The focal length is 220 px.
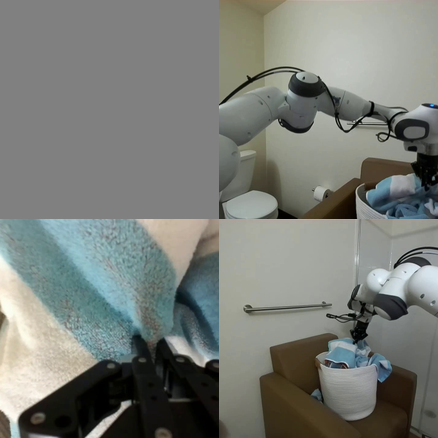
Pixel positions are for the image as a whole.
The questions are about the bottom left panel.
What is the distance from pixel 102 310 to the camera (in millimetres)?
162

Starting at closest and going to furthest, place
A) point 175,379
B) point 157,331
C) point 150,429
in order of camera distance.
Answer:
point 150,429 → point 175,379 → point 157,331

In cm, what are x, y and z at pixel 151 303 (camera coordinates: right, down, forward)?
(2.8, -1.7, 15.1)

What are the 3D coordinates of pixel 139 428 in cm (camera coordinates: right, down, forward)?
(1.1, 3.6, 7.9)

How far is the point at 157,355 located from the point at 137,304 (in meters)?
0.038

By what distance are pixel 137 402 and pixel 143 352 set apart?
52 mm

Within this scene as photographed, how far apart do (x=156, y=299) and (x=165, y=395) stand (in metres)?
0.076

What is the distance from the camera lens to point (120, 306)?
6.22 inches

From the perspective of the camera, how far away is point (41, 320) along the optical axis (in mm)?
168

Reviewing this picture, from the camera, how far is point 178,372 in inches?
4.59

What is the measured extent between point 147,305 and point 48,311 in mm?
74

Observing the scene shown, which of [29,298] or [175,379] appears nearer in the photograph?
[175,379]

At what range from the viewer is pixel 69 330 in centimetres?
16.6

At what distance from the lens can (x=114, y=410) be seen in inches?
4.84

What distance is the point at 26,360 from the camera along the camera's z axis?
0.173m

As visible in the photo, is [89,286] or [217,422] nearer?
[217,422]

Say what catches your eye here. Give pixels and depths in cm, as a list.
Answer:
- blue-and-white striped towel (84, 301): 16.2 cm

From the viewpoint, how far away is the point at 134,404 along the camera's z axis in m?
0.095
